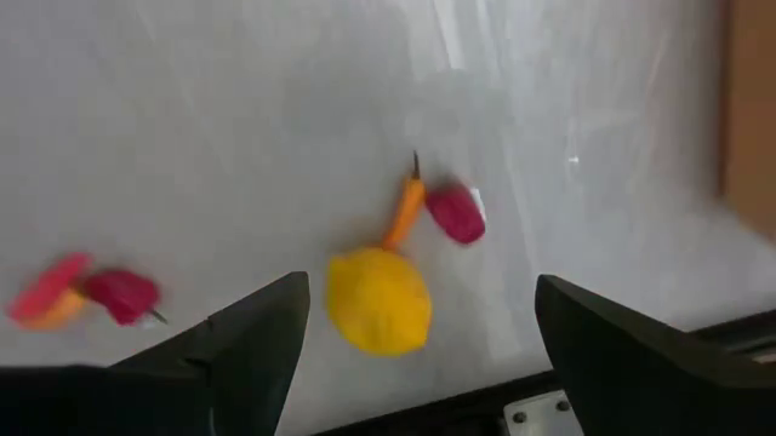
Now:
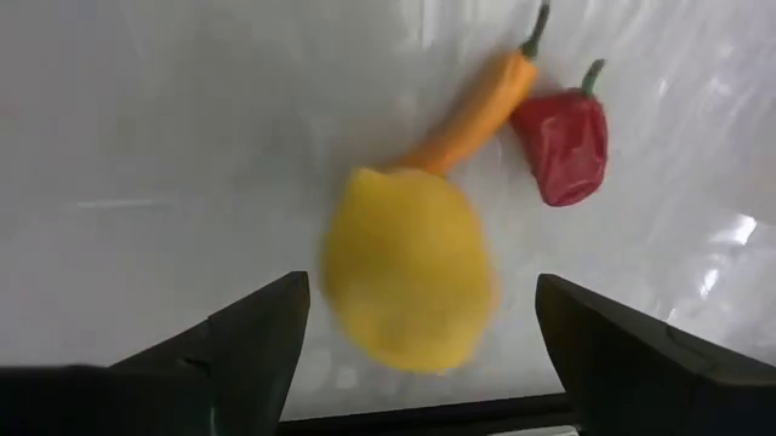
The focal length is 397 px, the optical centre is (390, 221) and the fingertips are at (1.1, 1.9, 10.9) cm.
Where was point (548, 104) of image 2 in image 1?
[434, 199]
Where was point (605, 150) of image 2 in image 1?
[478, 211]
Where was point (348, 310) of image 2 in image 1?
[344, 329]
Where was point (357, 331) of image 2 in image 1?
[354, 339]
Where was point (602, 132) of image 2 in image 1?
[469, 204]
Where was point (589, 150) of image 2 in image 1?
[468, 214]
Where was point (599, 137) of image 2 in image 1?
[468, 206]
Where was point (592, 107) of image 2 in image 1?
[455, 194]
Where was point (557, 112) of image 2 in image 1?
[439, 201]
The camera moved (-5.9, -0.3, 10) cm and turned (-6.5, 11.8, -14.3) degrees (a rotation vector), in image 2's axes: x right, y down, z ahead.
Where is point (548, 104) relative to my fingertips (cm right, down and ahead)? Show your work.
Same point in image 1: (434, 199)
Lens distortion: small
Without the rotation = (434, 199) rotated by (6.5, -11.8, 14.3) degrees = (363, 155)
Shift in x = 363 - 548 = -185 px
Pixels from centre = 363 - 390 = -27 px
Depth = (focal length * move right - pixels from centre * move ahead) / shift = (397 * (-5.9) - (-27) * 10) / (-185) = (-2342.3 - (-270)) / (-185) = -2072.3 / (-185) = 11.2 cm
Right of the camera = (x - centre x) * depth / focal length = (548 - 390) * 11.2 / 397 = 4.5 cm
Down from the camera = (y - centre y) * depth / focal length = (104 - 221) * 11.2 / 397 = -3.3 cm
Offset = (right, down, depth) - fingertips = (4.5, -3.3, 11.2) - (1.1, 1.9, 10.9) = (3.4, -5.2, 0.3) cm
Between the fingers? no
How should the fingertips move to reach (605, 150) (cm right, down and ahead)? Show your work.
Same point in image 1: (478, 211)
Lens distortion: small
Without the rotation = (478, 211) rotated by (6.5, -11.8, 14.3) degrees = (401, 178)
Shift in x = 401 - 605 = -204 px
Pixels from centre = 401 - 390 = 11 px
Depth = (focal length * move right - pixels from centre * move ahead) / shift = (397 * (-5.9) - 11 * 10) / (-204) = (-2342.3 - 110) / (-204) = -2452.3 / (-204) = 12.0 cm
Right of the camera = (x - centre x) * depth / focal length = (605 - 390) * 12.0 / 397 = 6.5 cm
Down from the camera = (y - centre y) * depth / focal length = (150 - 221) * 12.0 / 397 = -2.1 cm
Offset = (right, down, depth) - fingertips = (6.5, -2.1, 12.0) - (1.1, 1.9, 10.9) = (5.4, -4.0, 1.1) cm
Between the fingers? no
